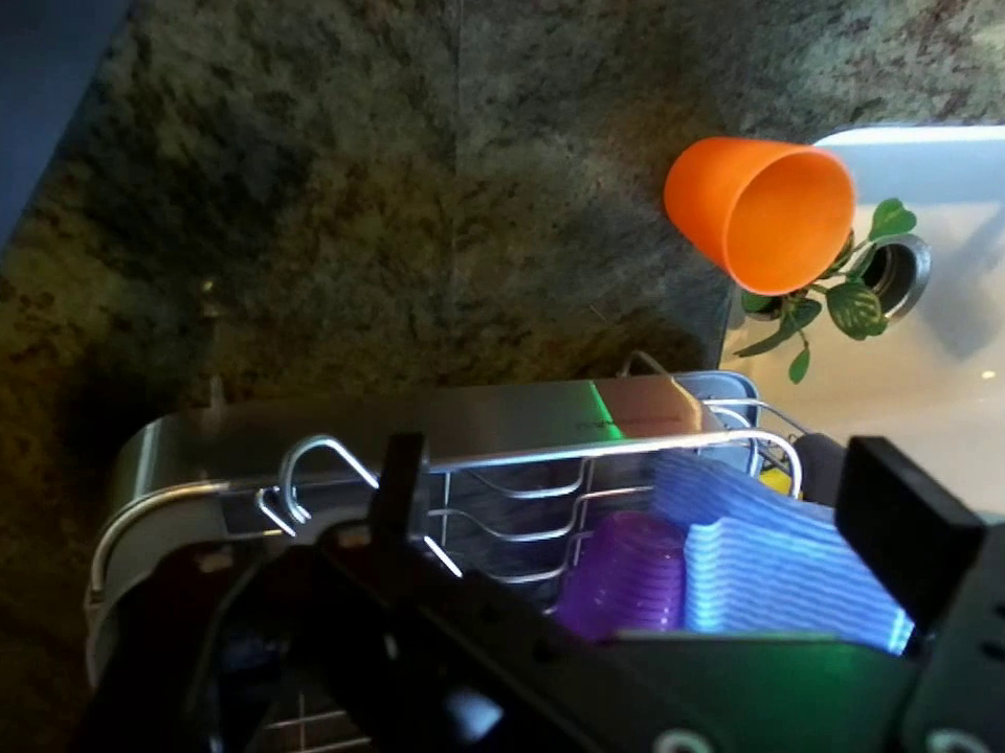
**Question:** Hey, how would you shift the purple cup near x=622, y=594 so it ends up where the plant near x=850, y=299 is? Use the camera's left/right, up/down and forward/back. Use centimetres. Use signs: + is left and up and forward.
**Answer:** [-22.1, +19.0, +19.0]

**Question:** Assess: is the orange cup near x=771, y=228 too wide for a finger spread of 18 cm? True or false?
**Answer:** false

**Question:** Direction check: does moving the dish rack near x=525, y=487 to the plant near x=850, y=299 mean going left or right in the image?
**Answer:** right

